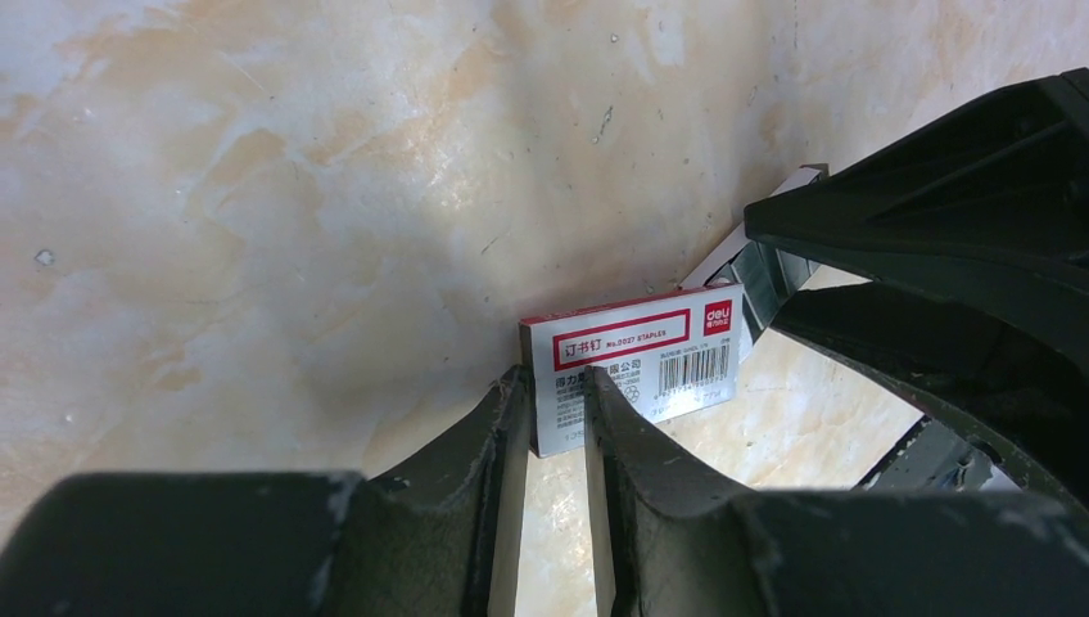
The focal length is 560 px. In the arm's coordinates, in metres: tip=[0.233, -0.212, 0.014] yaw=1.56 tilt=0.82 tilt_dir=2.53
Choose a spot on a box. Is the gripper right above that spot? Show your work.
Box: pixel (659, 339)
Going straight down, the gripper lands at: (553, 380)
Gap right in the image ≈ 0.033 m
Gap up in the image ≈ 0.007 m
Image right, in the arm's axes = (cos(yaw), sin(yaw)) = (cos(1.56), sin(1.56)) = (0.011, 1.000)
Image up, in the arm's axes = (-sin(yaw), cos(yaw)) = (-1.000, 0.011)
Move = gap right × image right + gap up × image up = 0.033 × (0.011, 1.000) + 0.007 × (-1.000, 0.011) = (-0.007, 0.033) m
New position = tip + move = (0.233, -0.212) + (-0.007, 0.033) = (0.226, -0.179) m
Distance to move = √((-0.007)² + 0.033²) = 0.034 m
Lined up (within 0.02 m)? 0.034 ≥ 0.02, so no
